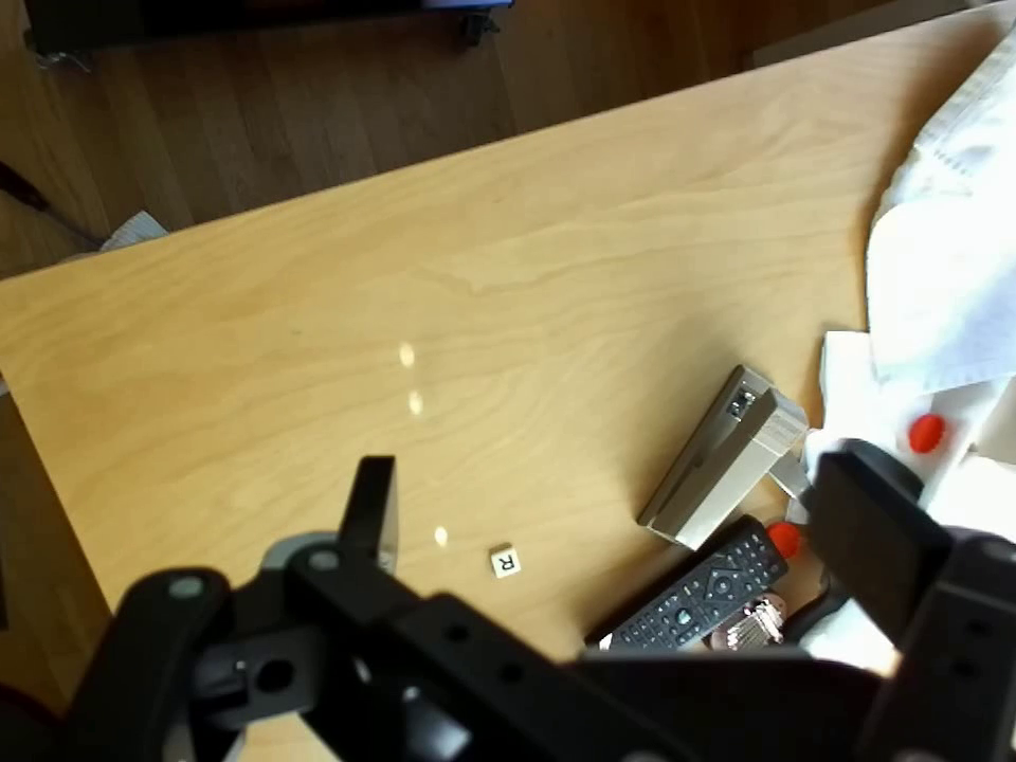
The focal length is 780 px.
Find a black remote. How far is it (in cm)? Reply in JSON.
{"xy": [727, 573], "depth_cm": 58.2}
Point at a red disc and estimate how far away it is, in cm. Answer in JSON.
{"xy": [929, 427], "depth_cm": 63.6}
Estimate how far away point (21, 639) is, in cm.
128.8
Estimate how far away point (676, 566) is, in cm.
59.9
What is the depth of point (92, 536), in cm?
50.6
